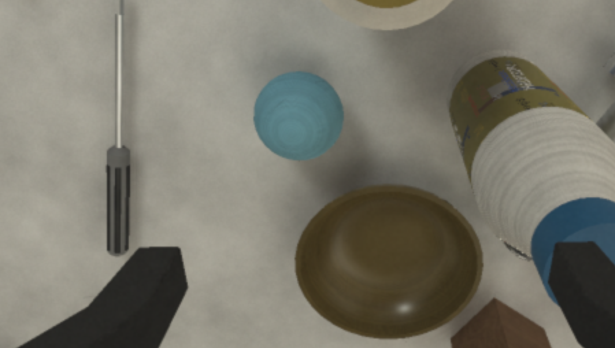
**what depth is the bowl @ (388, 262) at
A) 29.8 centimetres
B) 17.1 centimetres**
A

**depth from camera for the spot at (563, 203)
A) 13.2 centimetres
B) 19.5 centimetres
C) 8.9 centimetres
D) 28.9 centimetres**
A

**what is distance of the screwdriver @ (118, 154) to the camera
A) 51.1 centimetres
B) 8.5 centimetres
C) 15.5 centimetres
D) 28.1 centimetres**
D

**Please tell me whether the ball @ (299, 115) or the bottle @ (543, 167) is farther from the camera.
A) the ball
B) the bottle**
A

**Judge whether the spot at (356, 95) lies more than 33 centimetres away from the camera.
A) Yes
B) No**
B

